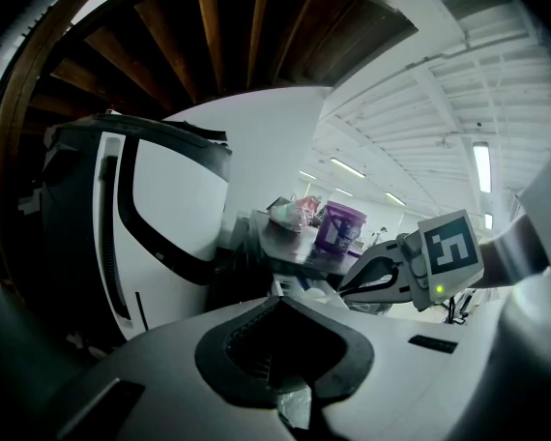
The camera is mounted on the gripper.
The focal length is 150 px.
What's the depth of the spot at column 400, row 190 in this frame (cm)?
365.6 centimeters

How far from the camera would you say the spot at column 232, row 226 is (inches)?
67.5 inches

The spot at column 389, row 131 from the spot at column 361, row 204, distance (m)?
3.603 meters

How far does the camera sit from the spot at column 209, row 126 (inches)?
51.6 inches

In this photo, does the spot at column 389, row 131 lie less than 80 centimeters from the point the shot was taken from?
no

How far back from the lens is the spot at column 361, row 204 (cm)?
503.1 centimeters

